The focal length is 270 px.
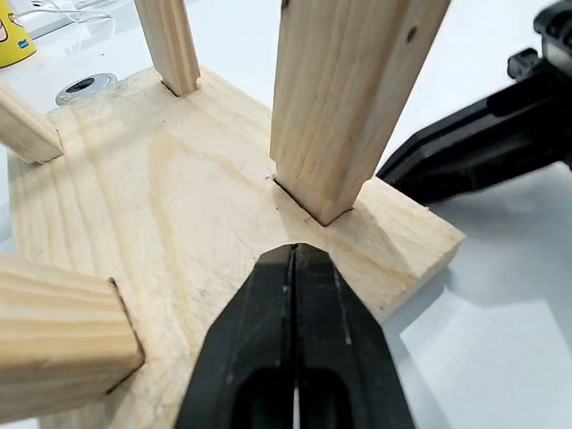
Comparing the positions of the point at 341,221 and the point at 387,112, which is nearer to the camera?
the point at 387,112

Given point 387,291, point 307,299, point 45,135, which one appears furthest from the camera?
point 45,135

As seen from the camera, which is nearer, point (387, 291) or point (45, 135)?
point (387, 291)

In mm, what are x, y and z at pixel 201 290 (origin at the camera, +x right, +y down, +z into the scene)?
(-33, 21, 100)

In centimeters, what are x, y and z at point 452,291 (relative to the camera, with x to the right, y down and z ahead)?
(6.9, 2.5, 11.6)

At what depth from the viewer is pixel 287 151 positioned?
0.107 meters

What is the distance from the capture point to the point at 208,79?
195mm

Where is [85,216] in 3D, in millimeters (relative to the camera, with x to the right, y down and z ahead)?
(-99, -8, 130)

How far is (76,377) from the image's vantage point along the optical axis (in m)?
0.071

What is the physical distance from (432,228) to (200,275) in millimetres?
91

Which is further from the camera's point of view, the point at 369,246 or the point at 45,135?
the point at 45,135

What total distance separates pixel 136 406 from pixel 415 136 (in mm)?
160

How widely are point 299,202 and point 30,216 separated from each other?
0.135m

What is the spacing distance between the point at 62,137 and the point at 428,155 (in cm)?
22.0

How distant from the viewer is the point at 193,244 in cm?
11.3

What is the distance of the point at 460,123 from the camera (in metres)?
0.129

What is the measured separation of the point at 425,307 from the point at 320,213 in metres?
0.060

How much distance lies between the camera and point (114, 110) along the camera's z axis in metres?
0.186

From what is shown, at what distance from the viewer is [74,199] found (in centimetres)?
13.8

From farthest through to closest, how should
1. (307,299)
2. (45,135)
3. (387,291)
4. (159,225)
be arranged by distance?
(45,135)
(159,225)
(387,291)
(307,299)

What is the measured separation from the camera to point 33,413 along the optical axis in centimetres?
6.9

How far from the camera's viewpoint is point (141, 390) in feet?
0.276

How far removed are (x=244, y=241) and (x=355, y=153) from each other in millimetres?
56
